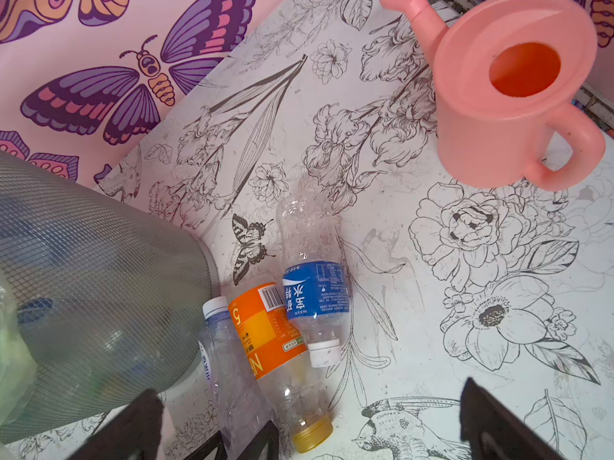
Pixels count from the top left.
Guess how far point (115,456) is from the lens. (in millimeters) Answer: 75 mm, roughly.
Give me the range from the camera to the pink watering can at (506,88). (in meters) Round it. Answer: Roughly 0.22 m from the viewpoint.
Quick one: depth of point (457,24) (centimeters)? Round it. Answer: 23 cm from the camera.
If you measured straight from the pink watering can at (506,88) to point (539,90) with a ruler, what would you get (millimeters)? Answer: 20 mm
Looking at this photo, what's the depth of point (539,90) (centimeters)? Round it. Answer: That's 21 cm.
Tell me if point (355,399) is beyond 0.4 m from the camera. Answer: No.
